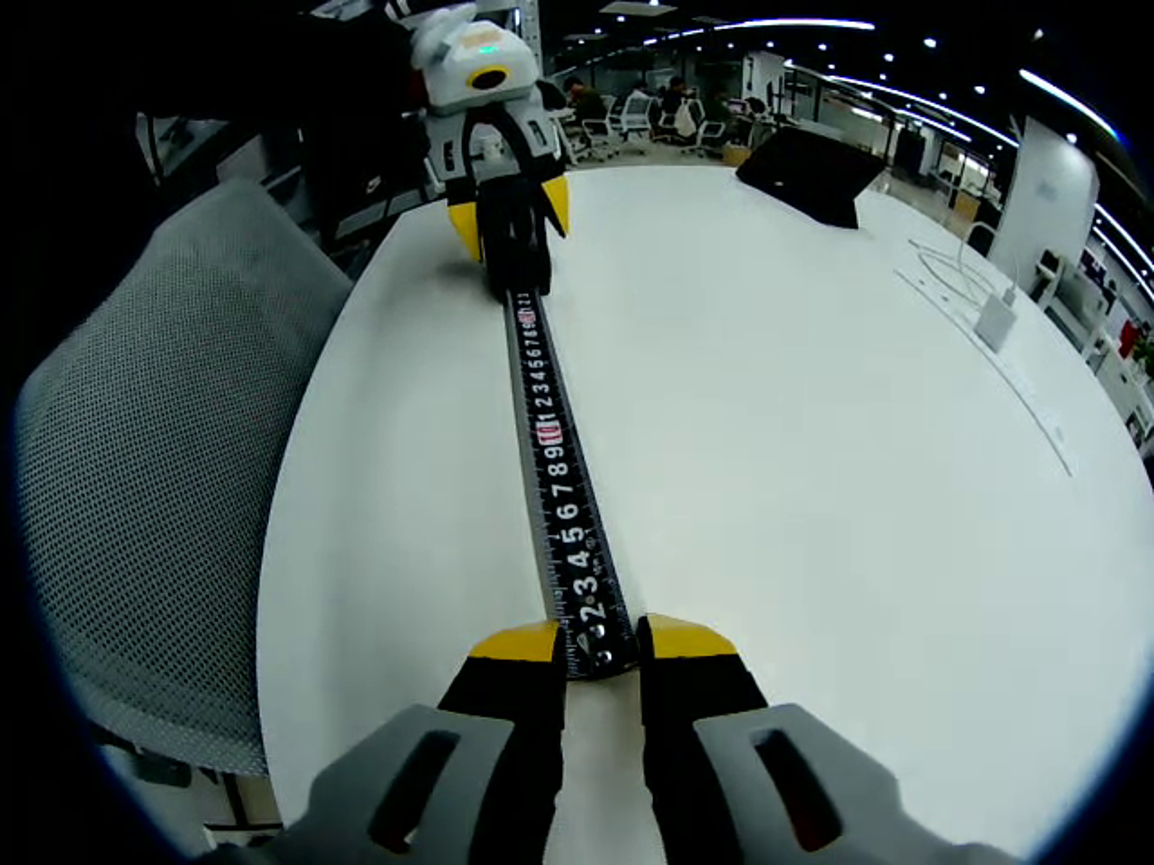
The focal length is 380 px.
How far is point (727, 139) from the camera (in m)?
3.353
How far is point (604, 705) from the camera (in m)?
0.108
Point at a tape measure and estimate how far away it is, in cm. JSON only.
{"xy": [579, 575], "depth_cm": 12.8}
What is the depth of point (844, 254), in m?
0.318
